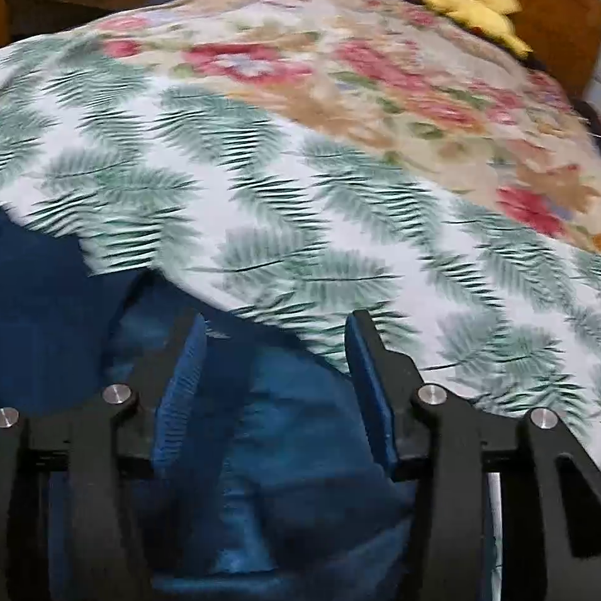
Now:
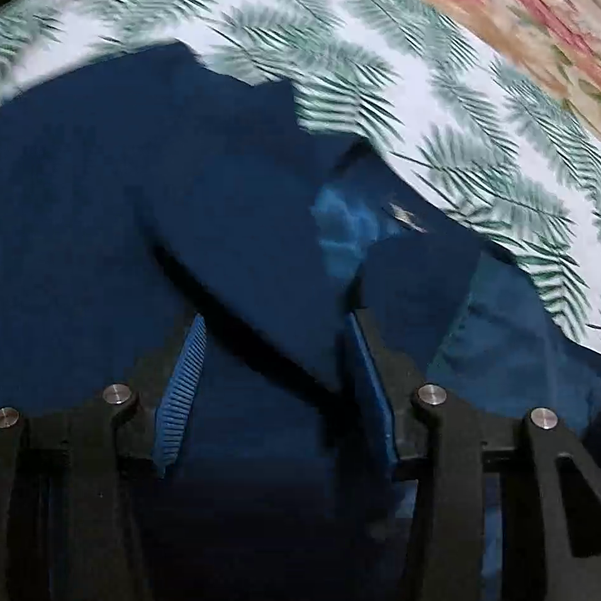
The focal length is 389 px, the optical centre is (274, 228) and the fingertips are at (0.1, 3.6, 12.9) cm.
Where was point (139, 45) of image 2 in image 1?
out of view
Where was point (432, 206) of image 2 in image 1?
[222, 312]
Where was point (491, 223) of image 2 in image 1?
[293, 308]
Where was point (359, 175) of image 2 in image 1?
[151, 301]
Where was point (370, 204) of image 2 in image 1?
[165, 322]
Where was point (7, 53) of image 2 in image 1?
out of view
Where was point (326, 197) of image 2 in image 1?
[123, 326]
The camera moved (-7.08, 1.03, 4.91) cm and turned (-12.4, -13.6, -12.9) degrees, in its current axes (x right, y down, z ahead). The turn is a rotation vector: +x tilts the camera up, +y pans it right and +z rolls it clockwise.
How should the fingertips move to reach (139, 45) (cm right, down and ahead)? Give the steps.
Match in image 1: out of view, so can't triangulate
Estimated depth ≈ 24.4 cm
Right of the camera ≈ -9.6 cm
Down from the camera ≈ -13.0 cm
Offset = (right, down, depth) − fingertips = (-9.6, -13.0, 24.4) − (0.1, 3.6, 12.9) = (-9.7, -16.6, 11.5) cm
If I closed now, would that point be between the fingertips? no
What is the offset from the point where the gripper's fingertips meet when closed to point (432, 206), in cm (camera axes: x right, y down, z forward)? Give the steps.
Match in image 1: (222, 312)
Lens distortion: too large to triangulate
Estimated depth ≈ 21.3 cm
Right of the camera ≈ 9.2 cm
Down from the camera ≈ -1.3 cm
Offset = (right, down, depth) − fingertips = (9.2, -1.3, 21.3) − (0.1, 3.6, 12.9) = (9.1, -4.9, 8.4) cm
If I closed now, would that point be between the fingertips? no
